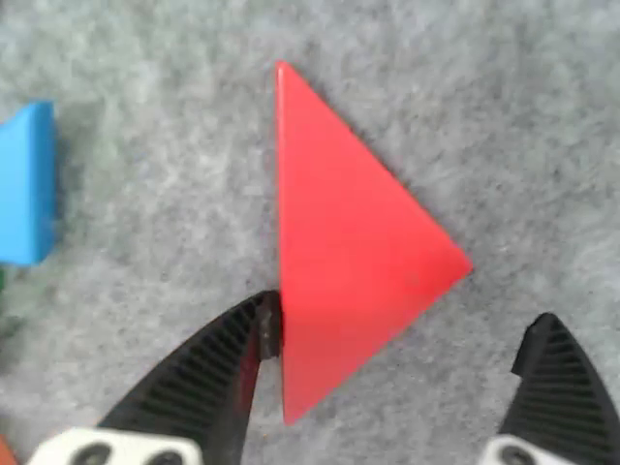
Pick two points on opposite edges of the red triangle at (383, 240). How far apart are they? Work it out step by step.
Actual size ≈ 4.2 cm
Endpoints: (280, 243), (449, 239)
Size in pixels = √((449 − 280)² + (243 − 239)²) = 169 px
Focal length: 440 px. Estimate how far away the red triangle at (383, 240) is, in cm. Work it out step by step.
Depth = focal length × actual size / size in pixels = 440 × 4.2 / 169 = 10.9 cm
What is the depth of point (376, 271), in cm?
10.8
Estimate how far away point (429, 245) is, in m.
0.108
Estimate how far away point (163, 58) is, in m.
0.089
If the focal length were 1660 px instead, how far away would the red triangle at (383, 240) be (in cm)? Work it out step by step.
Depth = focal length × actual size / size in pixels = 1660 × 4.2 / 169 = 41.3 cm
